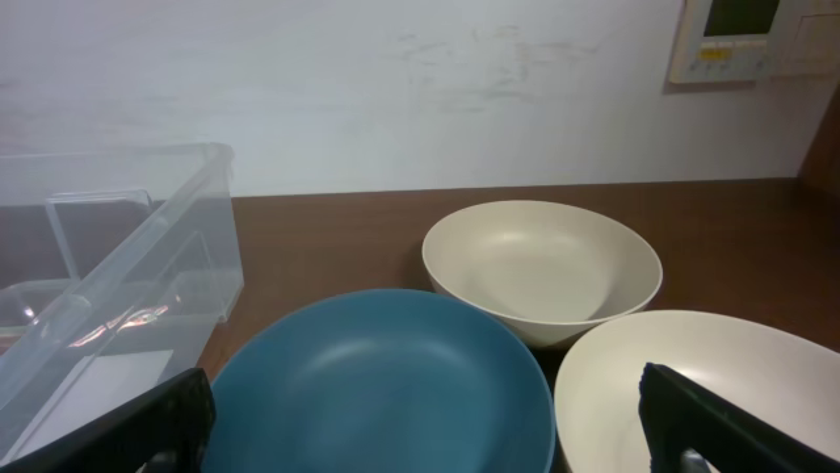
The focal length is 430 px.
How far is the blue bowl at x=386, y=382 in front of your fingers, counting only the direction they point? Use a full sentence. Along the tool axis, the blue bowl sits beyond the tool tip by 6.6 in.
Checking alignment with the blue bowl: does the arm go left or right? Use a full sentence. The blue bowl lies to the gripper's left.
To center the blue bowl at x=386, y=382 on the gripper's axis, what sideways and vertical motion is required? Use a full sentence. The in-plane displacement from the gripper axis to the blue bowl at x=386, y=382 amounts to 0.9 in to the left and 6.2 in down.
